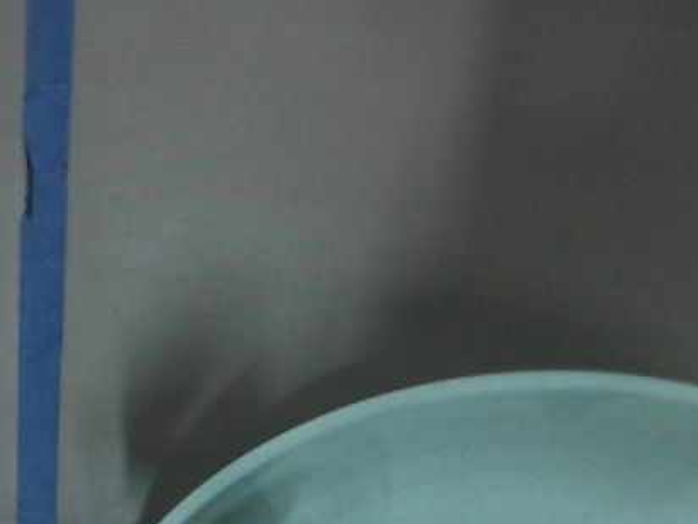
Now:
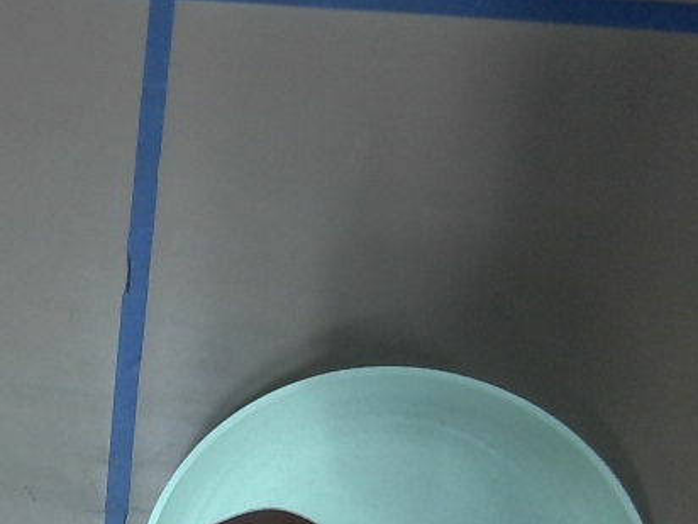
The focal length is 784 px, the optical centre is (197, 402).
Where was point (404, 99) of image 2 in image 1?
out of view
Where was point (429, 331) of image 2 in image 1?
[612, 285]
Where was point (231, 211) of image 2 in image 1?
[223, 47]
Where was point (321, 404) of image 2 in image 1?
[401, 431]
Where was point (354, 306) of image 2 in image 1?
[467, 237]
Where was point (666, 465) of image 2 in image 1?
out of view
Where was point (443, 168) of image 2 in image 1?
out of view
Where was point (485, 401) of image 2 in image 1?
out of view
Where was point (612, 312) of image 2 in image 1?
out of view
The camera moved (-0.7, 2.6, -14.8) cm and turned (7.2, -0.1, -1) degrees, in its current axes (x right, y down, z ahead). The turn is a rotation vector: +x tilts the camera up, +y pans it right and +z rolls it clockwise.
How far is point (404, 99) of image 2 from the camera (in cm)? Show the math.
In image 1: out of view, so can't triangulate
Estimated depth ≈ 29.4 cm
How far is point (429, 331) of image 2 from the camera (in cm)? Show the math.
In image 1: (612, 285)
Lens distortion: small
Without the rotation = (612, 285) rotated by (-7.2, 0.1, 1) degrees = (611, 391)
Parallax in x = 611 - 429 = 182 px
Pixels from centre = 611 - 197 = 414 px
Depth = (focal length * move right - pixels from centre * move ahead) / parallax = (784 * (-0.7) - 414 * (-14.8)) / 182 = (-548.8 - (-6127.2)) / 182 = 5578.4 / 182 = 30.7 cm
